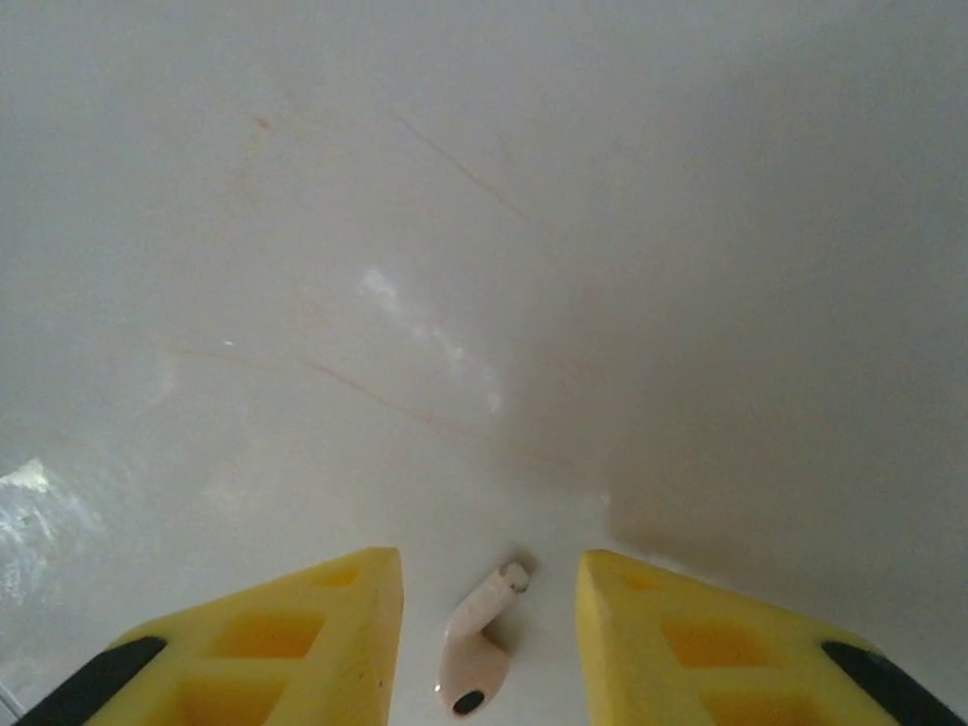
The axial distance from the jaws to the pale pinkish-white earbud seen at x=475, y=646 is 1.0cm.
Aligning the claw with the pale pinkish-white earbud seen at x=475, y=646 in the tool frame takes 0.3cm left and 3.0cm down.
